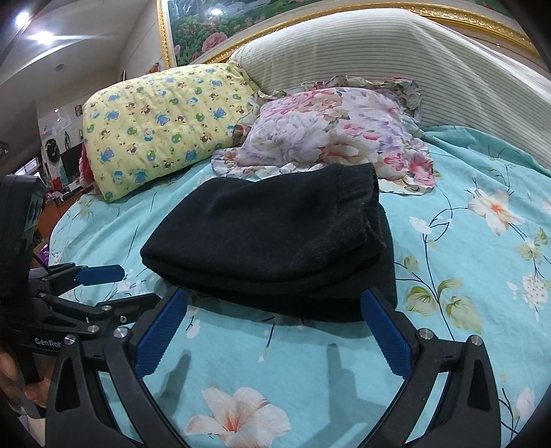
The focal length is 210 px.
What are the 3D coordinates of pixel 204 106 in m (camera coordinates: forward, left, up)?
(0.474, 0.184, 0.321)

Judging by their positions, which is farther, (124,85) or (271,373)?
(124,85)

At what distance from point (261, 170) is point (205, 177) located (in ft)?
0.427

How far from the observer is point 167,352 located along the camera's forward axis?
0.143 metres

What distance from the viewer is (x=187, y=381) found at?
0.399 ft

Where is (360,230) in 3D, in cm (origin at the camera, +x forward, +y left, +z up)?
(12.1, -5.2, -0.1)

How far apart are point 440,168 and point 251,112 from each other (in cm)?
46.3

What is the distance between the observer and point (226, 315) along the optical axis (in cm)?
17.6

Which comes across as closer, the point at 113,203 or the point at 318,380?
the point at 318,380

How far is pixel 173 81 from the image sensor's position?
44.4 centimetres

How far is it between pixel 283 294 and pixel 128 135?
49.1 centimetres

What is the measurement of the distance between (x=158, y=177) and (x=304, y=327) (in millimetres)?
531

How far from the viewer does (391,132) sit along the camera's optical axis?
31.4 centimetres

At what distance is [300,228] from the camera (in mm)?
168

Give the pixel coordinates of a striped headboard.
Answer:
(396, 52)

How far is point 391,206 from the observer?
0.257 metres

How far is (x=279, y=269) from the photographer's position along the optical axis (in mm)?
147

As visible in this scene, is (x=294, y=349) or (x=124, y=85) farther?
(x=124, y=85)
